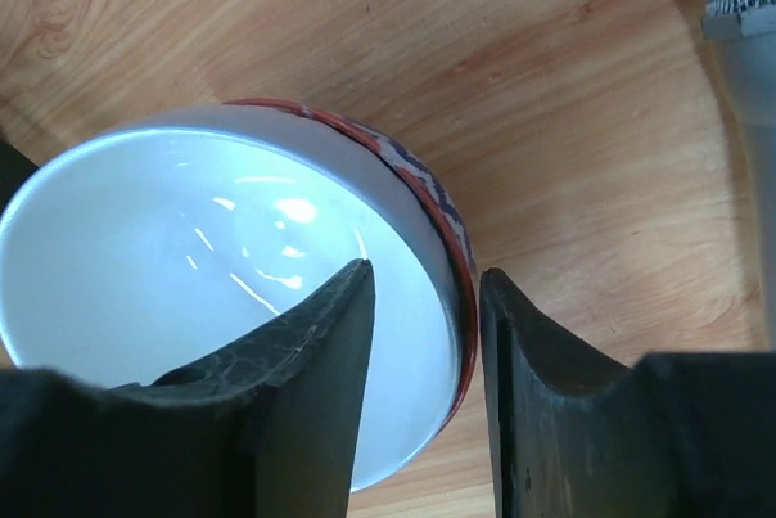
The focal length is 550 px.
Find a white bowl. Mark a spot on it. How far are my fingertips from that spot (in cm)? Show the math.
Where the fingertips would meet: pixel (424, 273), depth ~ 14.9 cm
White bowl: pixel (181, 228), depth ~ 16.9 cm
Ahead = object depth - fingertip depth = 16.9 - 14.9 = 2.0 cm
Right of the fingertips ~ -7.6 cm
Down from the fingertips ~ -1.1 cm
Distance = sqrt(ahead**2 + right**2 + down**2) = sqrt(2.0**2 + (-7.6)**2 + (-1.1)**2) = 7.9 cm
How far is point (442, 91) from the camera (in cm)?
18.6
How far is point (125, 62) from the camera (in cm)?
23.2
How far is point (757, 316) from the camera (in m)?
0.17
